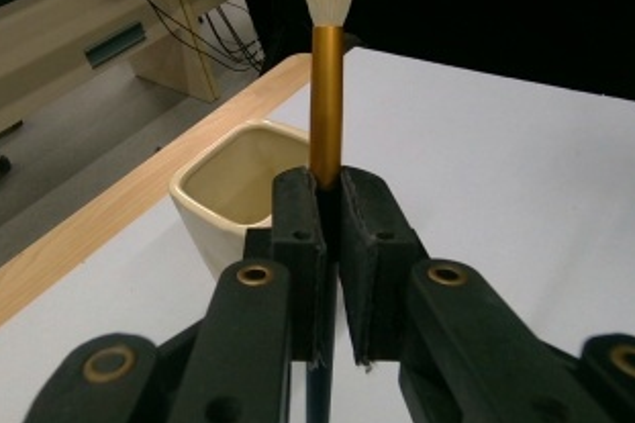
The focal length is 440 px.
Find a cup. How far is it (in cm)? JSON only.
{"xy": [239, 184], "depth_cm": 30.3}
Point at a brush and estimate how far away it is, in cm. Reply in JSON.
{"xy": [327, 68], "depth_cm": 10.0}
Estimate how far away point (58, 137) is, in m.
1.787
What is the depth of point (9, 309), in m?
0.380
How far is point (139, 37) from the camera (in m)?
1.437
